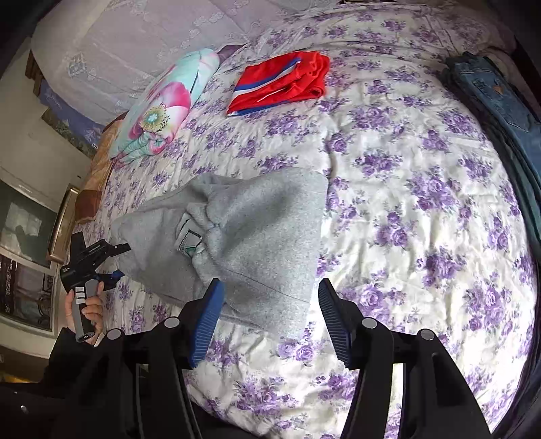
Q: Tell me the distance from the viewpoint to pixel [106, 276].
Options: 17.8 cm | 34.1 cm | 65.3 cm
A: 34.1 cm
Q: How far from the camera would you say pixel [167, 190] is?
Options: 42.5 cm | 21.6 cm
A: 42.5 cm
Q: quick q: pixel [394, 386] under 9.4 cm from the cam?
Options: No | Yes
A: No
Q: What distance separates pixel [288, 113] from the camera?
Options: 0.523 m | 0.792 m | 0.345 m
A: 0.345 m
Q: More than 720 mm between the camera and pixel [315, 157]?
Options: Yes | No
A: No
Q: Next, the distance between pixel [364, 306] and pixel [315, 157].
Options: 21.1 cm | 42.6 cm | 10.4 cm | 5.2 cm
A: 21.1 cm
